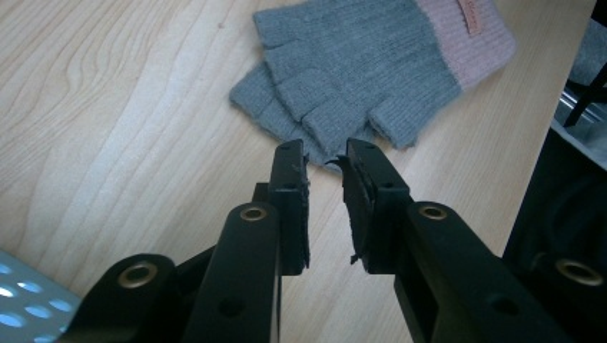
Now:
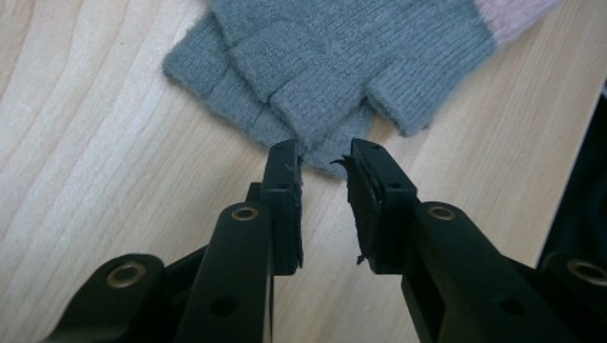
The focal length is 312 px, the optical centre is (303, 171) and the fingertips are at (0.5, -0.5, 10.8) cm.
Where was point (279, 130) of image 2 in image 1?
[307, 141]
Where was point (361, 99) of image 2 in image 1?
[365, 122]
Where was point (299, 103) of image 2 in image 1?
[322, 122]
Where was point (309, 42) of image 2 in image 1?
[330, 82]
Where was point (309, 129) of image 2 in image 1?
[328, 140]
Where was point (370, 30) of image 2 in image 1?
[371, 76]
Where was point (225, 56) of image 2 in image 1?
[272, 90]
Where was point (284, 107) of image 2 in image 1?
[312, 124]
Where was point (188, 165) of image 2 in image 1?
[240, 164]
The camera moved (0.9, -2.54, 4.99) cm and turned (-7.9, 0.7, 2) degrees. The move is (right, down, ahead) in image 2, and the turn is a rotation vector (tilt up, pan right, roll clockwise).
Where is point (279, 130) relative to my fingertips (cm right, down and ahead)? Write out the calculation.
Same point in image 1: (307, 141)
Lens distortion: small
Without the rotation = (307, 141) rotated by (7.9, -0.7, -2) degrees = (301, 97)
Shift in y = 97 - 130 = -33 px
Pixels from centre = 97 - 171 = -74 px
Depth = (focal length * move down - pixels from centre * move ahead) / shift = (312 * (-2.54) - (-74) * 4.99) / (-33) = (-792.48 - (-369.26)) / (-33) = -423.22 / (-33) = 12.8 cm
Right of the camera = (x - centre x) * depth / focal length = (279 - 303) * 12.8 / 312 = -1.0 cm
Down from the camera = (y - centre y) * depth / focal length = (130 - 171) * 12.8 / 312 = -1.7 cm
From the fingertips = (right, down, depth) - fingertips = (-1.0, -1.7, 12.8) - (0.5, -0.5, 10.8) = (-1.5, -1.2, 2.0) cm
Between the fingers? no
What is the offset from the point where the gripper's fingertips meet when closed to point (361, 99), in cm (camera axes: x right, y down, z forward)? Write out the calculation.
Same point in image 1: (365, 122)
Lens distortion: small
Without the rotation = (365, 122) rotated by (7.9, -0.7, -2) degrees = (360, 75)
Shift in y = 75 - 99 = -24 px
Pixels from centre = 75 - 171 = -96 px
Depth = (focal length * move down - pixels from centre * move ahead) / shift = (312 * (-2.54) - (-96) * 4.99) / (-24) = (-792.48 - (-479.04)) / (-24) = -313.44 / (-24) = 13.1 cm
Right of the camera = (x - centre x) * depth / focal length = (361 - 303) * 13.1 / 312 = 2.4 cm
Down from the camera = (y - centre y) * depth / focal length = (99 - 171) * 13.1 / 312 = -3.0 cm
From the fingertips = (right, down, depth) - fingertips = (2.4, -3.0, 13.1) - (0.5, -0.5, 10.8) = (1.9, -2.5, 2.3) cm
Between the fingers? no
